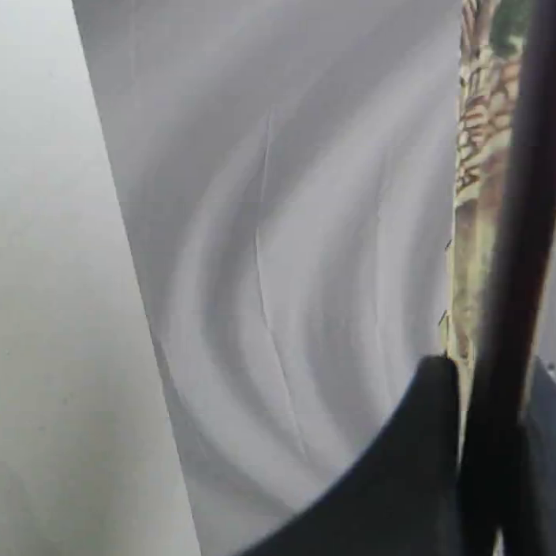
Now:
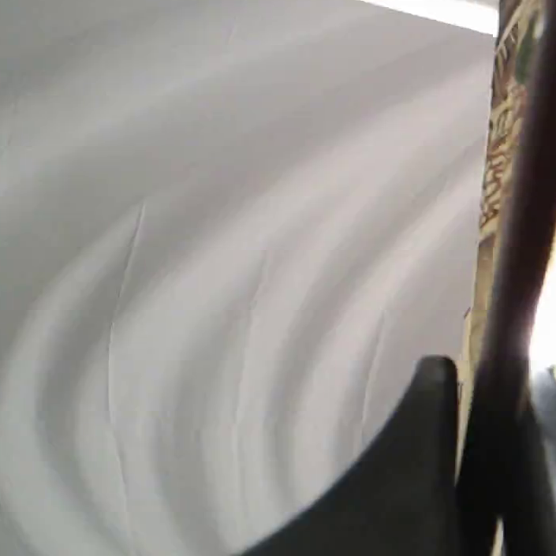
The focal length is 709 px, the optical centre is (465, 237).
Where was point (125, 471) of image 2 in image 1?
[286, 368]
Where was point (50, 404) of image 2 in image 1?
[211, 311]
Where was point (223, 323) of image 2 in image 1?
[359, 219]
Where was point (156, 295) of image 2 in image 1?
[294, 196]
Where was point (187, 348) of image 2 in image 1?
[328, 246]
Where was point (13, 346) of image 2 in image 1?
[170, 258]
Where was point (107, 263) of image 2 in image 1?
[245, 169]
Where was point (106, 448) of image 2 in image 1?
[266, 348]
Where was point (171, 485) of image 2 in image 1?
[329, 379]
